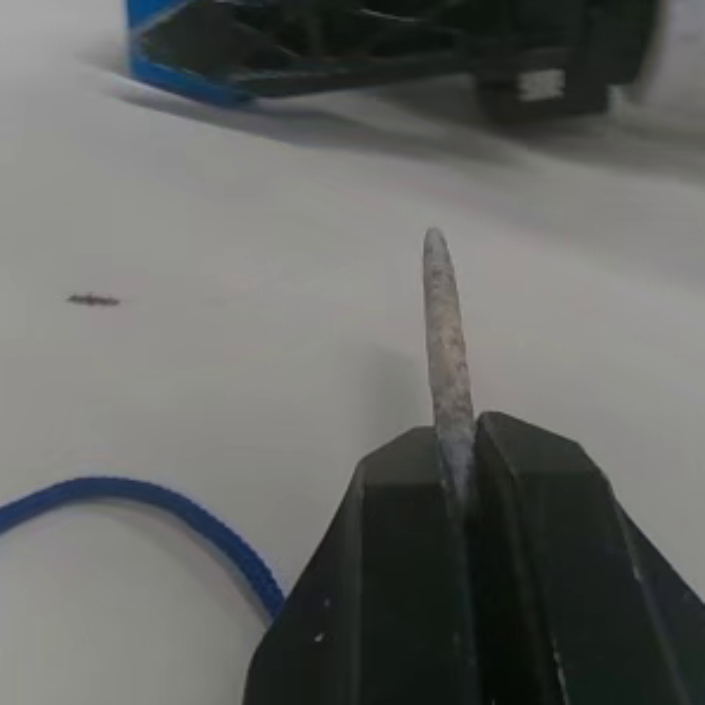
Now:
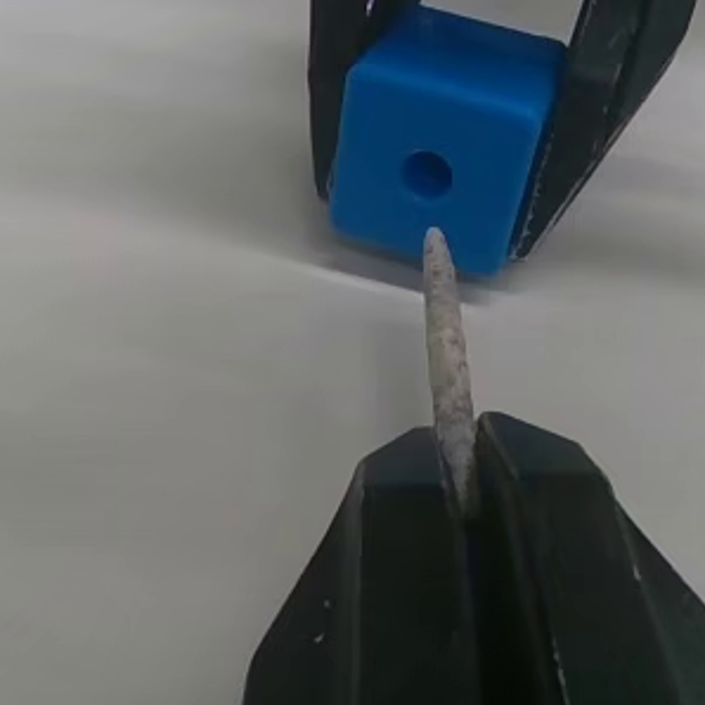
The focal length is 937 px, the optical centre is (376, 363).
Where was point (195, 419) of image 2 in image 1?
[404, 276]
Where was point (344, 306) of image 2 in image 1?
[530, 228]
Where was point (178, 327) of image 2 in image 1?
[398, 217]
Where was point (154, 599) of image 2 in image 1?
[361, 376]
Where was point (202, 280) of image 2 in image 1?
[421, 190]
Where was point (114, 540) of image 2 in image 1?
[336, 336]
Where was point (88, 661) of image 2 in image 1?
[309, 402]
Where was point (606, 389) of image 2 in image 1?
out of view
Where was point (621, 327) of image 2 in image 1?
out of view
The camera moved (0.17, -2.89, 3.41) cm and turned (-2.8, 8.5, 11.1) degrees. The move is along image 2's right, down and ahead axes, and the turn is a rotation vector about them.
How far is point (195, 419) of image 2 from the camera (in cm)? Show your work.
Match in image 1: (404, 276)
Lens distortion: small
Corrected for the turn = (404, 276) rotated by (2.8, -8.5, -11.1) degrees = (243, 239)
Parallax in y = 239 − 419 = -180 px
Pixels from centre = 239 − 363 = -124 px
Depth = (focal length × move down − pixels from centre × move ahead) ÷ parallax = (937 × (-2.89) − (-124) × 3.41) ÷ (-180) = (-2707.93 − (-422.84)) ÷ (-180) = -2285.09 ÷ (-180) = 12.7 cm
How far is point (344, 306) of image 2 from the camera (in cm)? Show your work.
Match in image 1: (530, 228)
Lens distortion: small
Corrected for the turn = (530, 228) rotated by (2.8, -8.5, -11.1) degrees = (358, 169)
Parallax in y = 169 − 306 = -137 px
Pixels from centre = 169 − 363 = -194 px
Depth = (focal length × move down − pixels from centre × move ahead) ÷ parallax = (937 × (-2.89) − (-194) × 3.41) ÷ (-137) = (-2707.93 − (-661.54)) ÷ (-137) = -2046.39 ÷ (-137) = 14.9 cm
